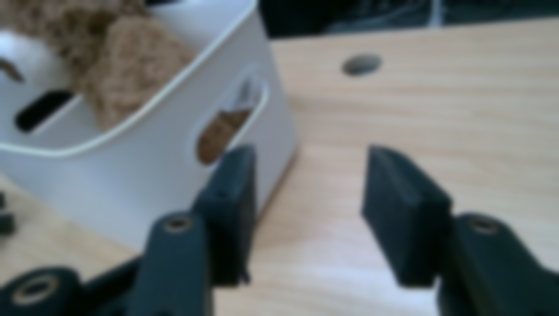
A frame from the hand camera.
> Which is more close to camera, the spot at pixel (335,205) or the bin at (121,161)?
The bin at (121,161)
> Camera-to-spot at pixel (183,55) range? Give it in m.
0.223 m
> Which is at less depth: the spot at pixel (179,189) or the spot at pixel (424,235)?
The spot at pixel (424,235)
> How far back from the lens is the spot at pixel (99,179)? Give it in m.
0.165 m
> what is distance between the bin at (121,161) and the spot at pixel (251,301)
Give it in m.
0.136 m
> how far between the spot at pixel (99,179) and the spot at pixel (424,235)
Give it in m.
0.156 m
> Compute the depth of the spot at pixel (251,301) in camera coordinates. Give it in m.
0.229 m
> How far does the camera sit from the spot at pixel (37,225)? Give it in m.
0.373 m
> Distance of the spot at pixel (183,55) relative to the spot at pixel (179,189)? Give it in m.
0.095 m
